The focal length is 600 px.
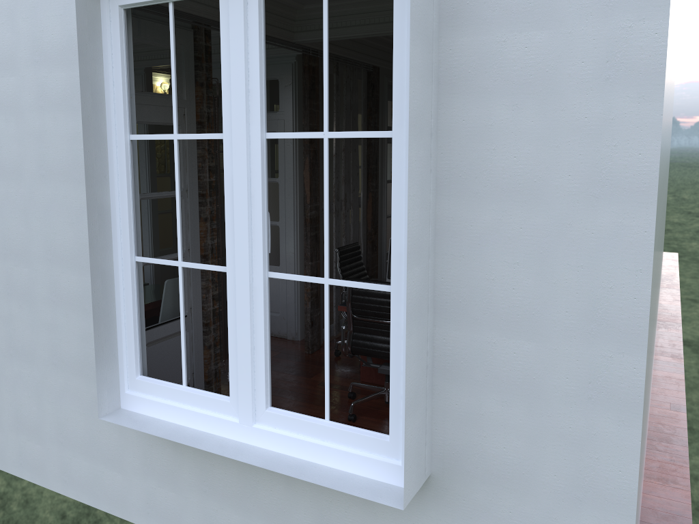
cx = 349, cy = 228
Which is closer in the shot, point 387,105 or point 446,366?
point 446,366

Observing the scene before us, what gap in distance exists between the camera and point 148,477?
3025mm

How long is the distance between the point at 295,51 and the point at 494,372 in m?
4.23

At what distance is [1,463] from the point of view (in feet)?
11.9

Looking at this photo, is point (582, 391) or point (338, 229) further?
point (338, 229)

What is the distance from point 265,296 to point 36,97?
172cm

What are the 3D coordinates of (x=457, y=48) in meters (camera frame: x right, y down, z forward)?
(0.37, -0.61, 2.05)

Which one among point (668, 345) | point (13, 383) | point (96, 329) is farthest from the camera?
point (668, 345)

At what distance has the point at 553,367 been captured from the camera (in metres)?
2.02

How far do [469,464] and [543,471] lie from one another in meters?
0.26

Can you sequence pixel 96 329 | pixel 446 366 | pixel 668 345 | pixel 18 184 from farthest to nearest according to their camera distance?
pixel 668 345 > pixel 18 184 > pixel 96 329 > pixel 446 366

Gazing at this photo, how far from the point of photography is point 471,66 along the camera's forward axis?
203 cm

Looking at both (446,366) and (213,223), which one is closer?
(446,366)

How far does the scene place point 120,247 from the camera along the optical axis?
9.02 ft

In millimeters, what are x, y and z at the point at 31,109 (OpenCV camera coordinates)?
(-1641, -613, 3122)

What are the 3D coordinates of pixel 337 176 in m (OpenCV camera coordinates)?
(-0.12, -0.51, 5.97)

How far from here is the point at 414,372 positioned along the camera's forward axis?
2.06m

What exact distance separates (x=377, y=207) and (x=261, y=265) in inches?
174

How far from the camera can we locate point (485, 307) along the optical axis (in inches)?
83.0

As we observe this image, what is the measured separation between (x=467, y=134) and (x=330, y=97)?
6.70 m

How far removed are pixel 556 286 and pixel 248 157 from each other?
123cm

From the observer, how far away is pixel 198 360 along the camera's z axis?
174 inches

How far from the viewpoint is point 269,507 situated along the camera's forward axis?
267cm
